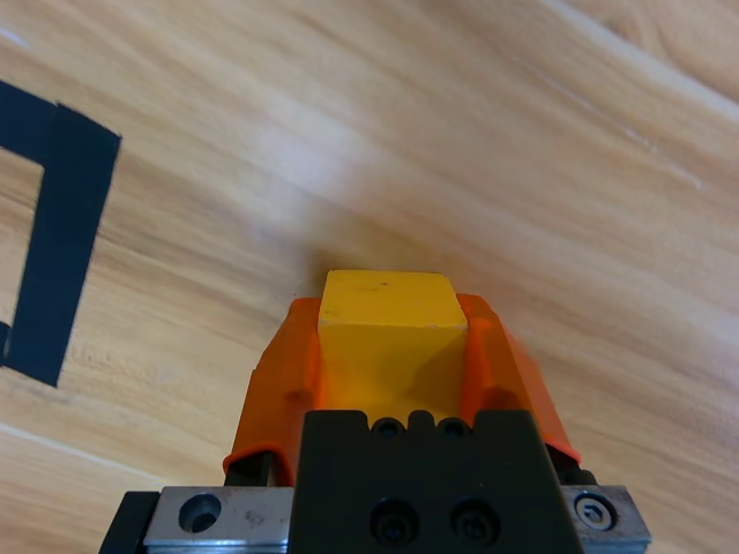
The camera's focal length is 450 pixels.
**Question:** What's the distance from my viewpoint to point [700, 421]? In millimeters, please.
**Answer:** Approximately 179 mm.

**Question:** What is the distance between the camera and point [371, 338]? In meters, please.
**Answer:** Approximately 0.120 m.

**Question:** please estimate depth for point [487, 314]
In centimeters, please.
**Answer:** Approximately 12.6 cm.

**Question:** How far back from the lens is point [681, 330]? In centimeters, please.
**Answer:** Approximately 16.2 cm.

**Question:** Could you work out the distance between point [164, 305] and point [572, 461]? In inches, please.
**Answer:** Approximately 5.3 in.

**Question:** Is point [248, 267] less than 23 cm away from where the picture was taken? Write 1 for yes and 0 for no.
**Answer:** 1

